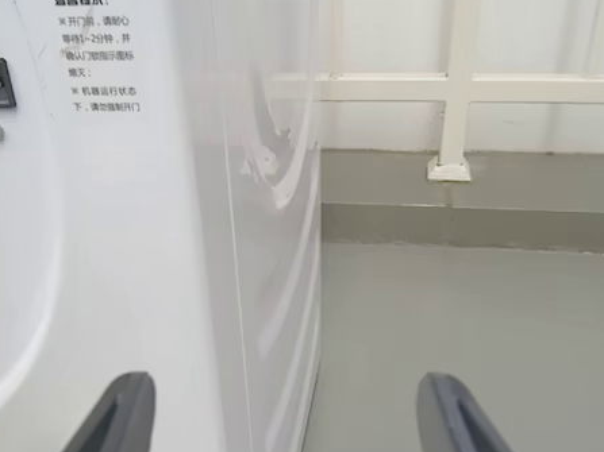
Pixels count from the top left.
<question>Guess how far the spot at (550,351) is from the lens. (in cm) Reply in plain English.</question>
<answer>The camera is separated from the spot at (550,351) by 83.0 centimetres.</answer>
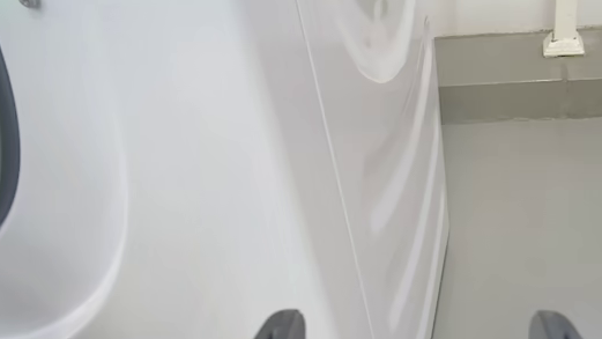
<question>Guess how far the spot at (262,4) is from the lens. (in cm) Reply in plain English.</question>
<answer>The camera is separated from the spot at (262,4) by 22.7 centimetres.</answer>
